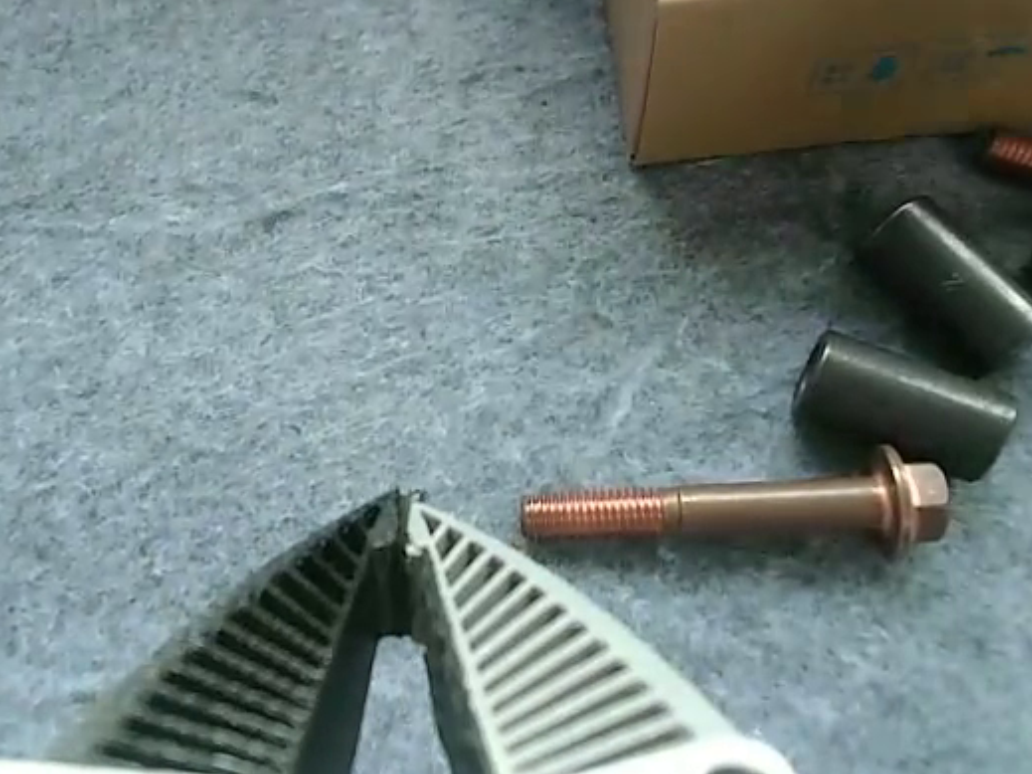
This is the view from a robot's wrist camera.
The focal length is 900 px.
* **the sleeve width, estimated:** 0.017 metres.
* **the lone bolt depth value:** 0.163 metres.
